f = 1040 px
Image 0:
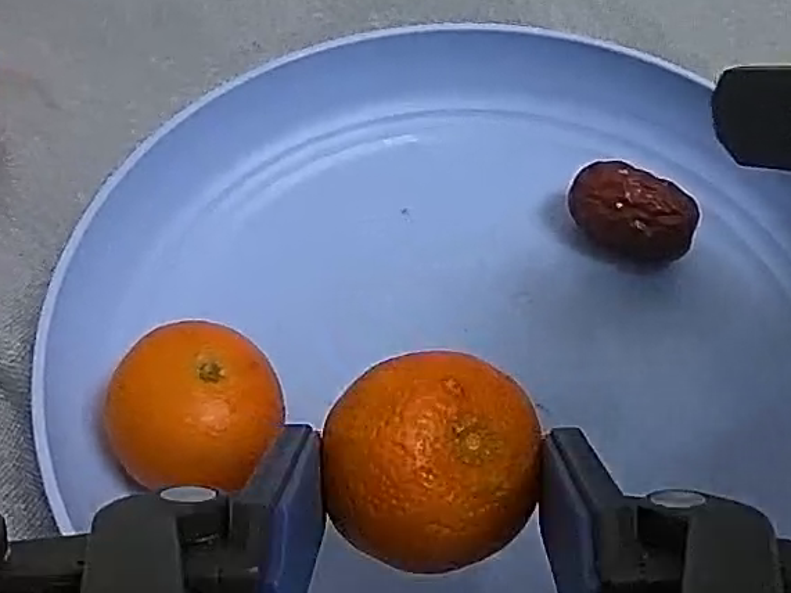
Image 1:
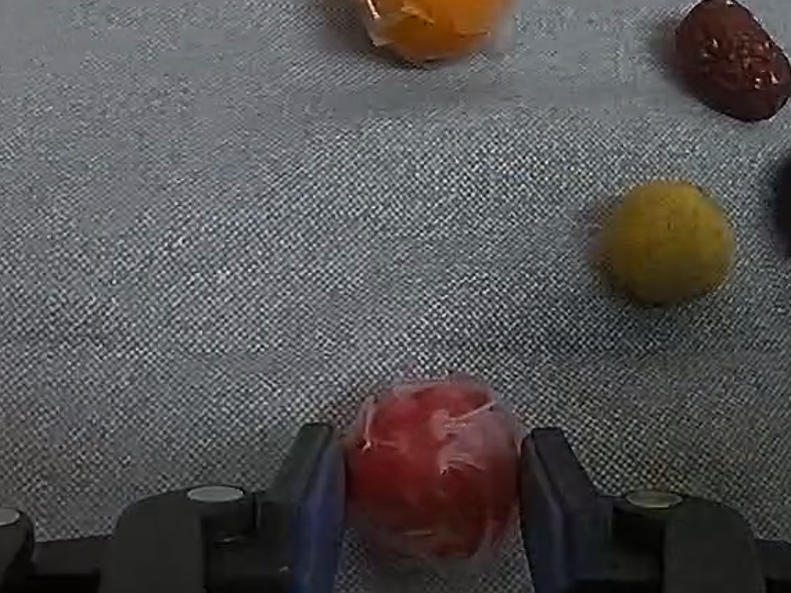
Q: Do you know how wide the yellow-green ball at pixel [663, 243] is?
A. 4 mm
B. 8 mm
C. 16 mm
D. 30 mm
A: D
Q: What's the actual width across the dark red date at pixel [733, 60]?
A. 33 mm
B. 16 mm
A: A
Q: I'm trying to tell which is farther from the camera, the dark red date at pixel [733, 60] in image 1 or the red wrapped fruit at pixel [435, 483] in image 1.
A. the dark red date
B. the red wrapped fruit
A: A
